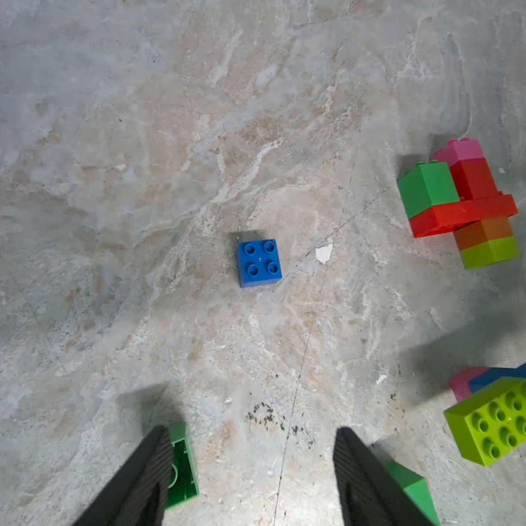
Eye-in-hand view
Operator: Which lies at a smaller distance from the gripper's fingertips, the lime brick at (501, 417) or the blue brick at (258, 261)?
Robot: blue brick
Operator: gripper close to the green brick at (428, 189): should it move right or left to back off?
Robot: left
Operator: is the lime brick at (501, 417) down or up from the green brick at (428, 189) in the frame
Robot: down
